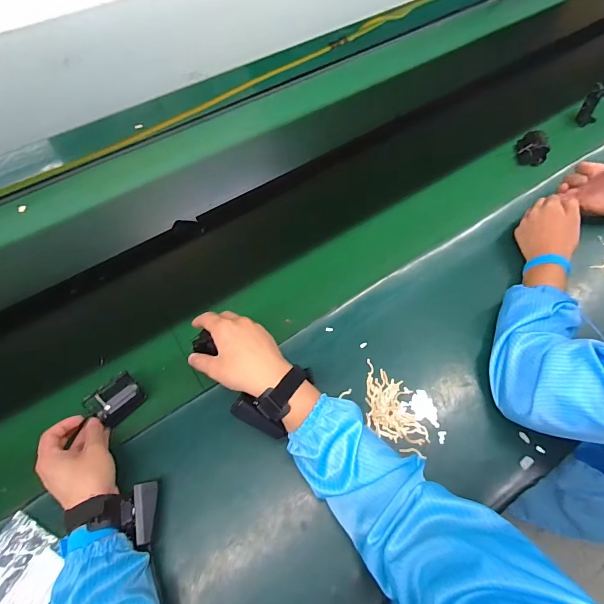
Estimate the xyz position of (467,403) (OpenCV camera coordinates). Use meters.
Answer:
(0.241, 0.148, 0.531)

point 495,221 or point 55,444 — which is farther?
point 495,221

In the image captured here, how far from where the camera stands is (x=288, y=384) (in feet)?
1.348

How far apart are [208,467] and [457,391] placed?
0.373 metres

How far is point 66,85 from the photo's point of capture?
1.308ft

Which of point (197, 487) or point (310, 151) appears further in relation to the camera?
point (310, 151)

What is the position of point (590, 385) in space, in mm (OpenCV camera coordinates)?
(333, 97, 420)

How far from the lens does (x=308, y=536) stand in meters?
0.453

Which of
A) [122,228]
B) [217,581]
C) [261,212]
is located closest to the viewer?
[217,581]

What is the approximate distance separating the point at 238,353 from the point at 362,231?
17.89 inches

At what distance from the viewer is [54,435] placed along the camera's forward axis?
0.467 m

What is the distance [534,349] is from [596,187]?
1.239 ft

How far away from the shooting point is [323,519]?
0.455 m

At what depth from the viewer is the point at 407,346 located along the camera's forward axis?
22.56 inches

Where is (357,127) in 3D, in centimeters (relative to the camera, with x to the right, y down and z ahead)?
(15.9, -49.7, 103.5)

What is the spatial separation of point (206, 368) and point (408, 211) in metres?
0.575

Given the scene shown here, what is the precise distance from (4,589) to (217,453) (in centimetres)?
28.1

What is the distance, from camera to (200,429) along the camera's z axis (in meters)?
0.516

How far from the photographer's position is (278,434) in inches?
17.42

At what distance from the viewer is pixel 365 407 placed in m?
0.533

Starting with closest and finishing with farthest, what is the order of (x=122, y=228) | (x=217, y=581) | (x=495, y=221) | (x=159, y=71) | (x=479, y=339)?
(x=217, y=581)
(x=159, y=71)
(x=479, y=339)
(x=495, y=221)
(x=122, y=228)

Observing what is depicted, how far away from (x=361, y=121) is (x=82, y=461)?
39.96 inches

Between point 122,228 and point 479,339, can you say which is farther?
point 122,228
